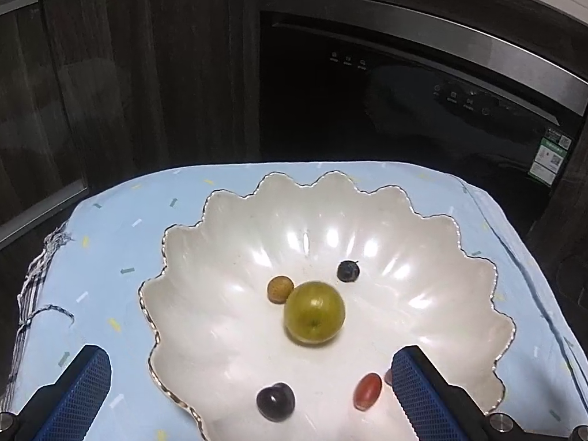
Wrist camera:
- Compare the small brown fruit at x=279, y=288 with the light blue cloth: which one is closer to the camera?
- The small brown fruit, I think.
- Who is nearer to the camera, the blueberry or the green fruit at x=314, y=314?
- The closer one is the green fruit.
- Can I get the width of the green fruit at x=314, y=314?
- About 47 millimeters across.
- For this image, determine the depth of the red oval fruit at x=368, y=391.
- Its depth is about 232 millimeters.
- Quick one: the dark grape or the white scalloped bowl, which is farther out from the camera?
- The white scalloped bowl, I'd say.
